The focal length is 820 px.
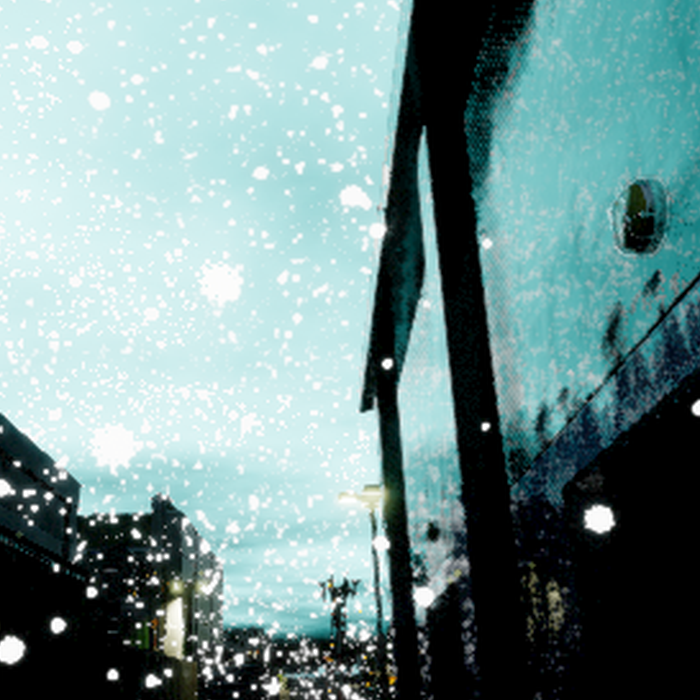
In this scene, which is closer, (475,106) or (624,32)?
(624,32)

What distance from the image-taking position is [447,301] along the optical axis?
10.1 meters

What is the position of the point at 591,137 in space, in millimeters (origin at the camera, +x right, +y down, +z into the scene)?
(1745, -1539, 6434)

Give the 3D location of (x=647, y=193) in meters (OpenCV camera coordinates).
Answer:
(1.74, -0.90, 5.17)

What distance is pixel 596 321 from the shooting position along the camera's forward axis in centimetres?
637

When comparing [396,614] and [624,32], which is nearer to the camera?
[624,32]

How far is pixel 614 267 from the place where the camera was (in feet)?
19.7

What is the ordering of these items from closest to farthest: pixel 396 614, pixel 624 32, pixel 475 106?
pixel 624 32 < pixel 475 106 < pixel 396 614

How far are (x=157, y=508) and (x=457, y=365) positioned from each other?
4600 cm

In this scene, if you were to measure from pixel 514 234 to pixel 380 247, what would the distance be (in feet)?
18.0

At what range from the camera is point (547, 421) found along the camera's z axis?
7679mm

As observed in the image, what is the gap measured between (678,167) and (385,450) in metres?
15.2

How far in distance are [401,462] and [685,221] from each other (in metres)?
15.1

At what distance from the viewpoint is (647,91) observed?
542 cm

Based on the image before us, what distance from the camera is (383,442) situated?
19817 millimetres

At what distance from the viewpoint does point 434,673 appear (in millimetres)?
15855

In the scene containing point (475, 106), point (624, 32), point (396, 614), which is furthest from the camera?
point (396, 614)

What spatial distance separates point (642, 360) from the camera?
18.2 ft

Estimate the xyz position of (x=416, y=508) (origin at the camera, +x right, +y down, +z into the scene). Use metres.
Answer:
(1.37, 3.41, 17.36)

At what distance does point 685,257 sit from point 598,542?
3.00 m

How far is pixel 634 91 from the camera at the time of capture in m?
5.62

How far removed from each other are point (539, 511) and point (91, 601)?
32.0ft
